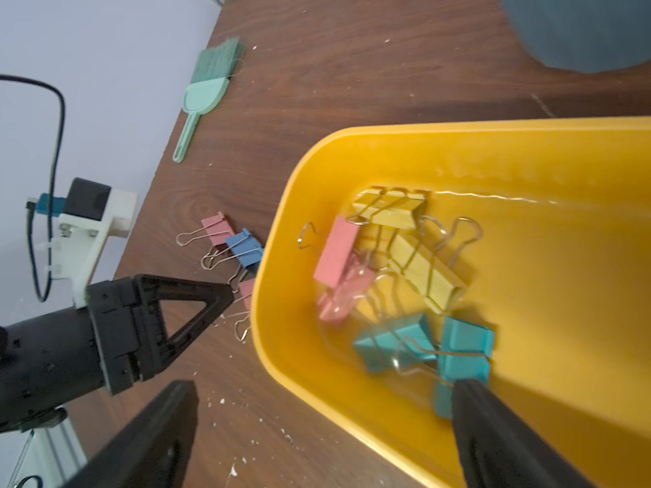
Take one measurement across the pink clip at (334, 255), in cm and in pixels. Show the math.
Actual span: about 5.0 cm
Endpoints: (324, 283), (347, 221)
Span in the image = sqrt((347 - 324)^2 + (283 - 221)^2) = 66 px
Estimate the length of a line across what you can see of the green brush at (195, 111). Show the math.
Actual span: about 20.9 cm
Endpoints: (175, 161), (226, 40)
Span in the image = sqrt((226 - 175)^2 + (161 - 40)^2) = 131 px
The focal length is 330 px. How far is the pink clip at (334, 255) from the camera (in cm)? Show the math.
Depth = focal length * actual span / span in the image = 330 * 5.0 / 66 = 25.0 cm
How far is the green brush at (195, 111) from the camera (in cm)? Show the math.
Depth = focal length * actual span / span in the image = 330 * 20.9 / 131 = 52.6 cm
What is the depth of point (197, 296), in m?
0.269
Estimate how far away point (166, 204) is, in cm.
51.8
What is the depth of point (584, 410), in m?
0.164
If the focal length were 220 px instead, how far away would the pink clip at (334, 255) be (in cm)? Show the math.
Depth = focal length * actual span / span in the image = 220 * 5.0 / 66 = 16.7 cm
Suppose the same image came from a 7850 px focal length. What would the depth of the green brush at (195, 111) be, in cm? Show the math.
Depth = focal length * actual span / span in the image = 7850 * 20.9 / 131 = 1252.4 cm
